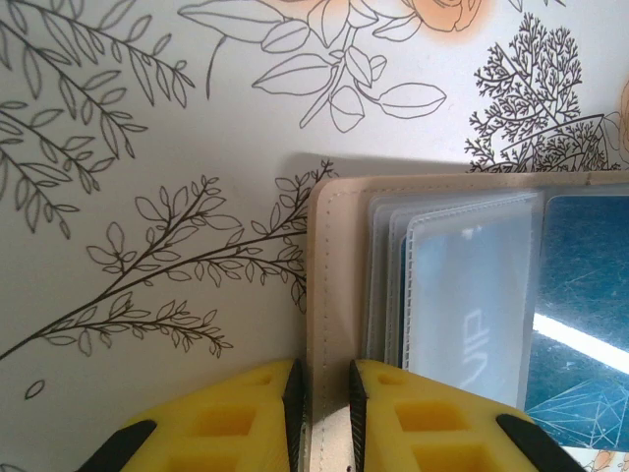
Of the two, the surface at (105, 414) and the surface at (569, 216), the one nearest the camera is the surface at (105, 414).
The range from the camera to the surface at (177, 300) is 7.8 cm.
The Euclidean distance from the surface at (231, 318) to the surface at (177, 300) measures 1.2 cm.
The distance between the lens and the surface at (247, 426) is 7.0 cm.
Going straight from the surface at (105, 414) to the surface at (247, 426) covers 3.0 cm.
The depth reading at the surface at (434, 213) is 8.6 cm.
